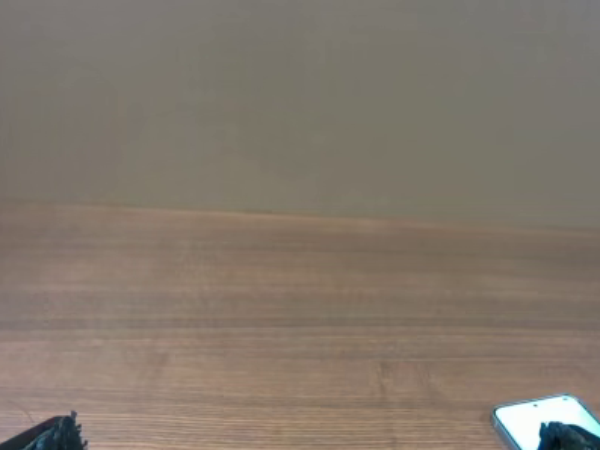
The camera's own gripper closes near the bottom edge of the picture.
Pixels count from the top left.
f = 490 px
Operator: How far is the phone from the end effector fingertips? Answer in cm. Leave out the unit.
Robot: 28.2
